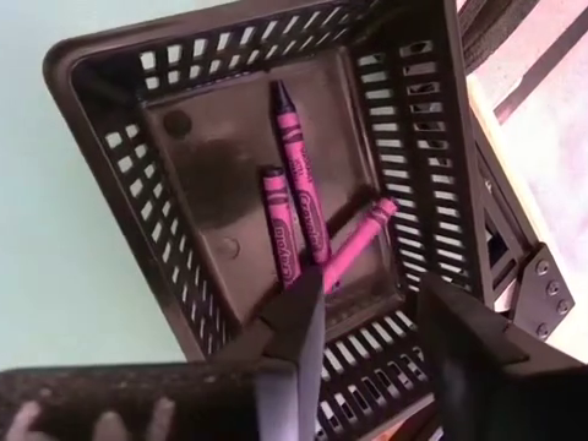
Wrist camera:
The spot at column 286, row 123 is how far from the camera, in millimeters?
158mm
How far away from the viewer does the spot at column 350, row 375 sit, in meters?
0.17m
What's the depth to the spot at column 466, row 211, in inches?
6in
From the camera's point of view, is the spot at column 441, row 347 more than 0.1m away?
no
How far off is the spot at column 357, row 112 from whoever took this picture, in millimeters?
173mm
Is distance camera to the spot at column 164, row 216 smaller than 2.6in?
no
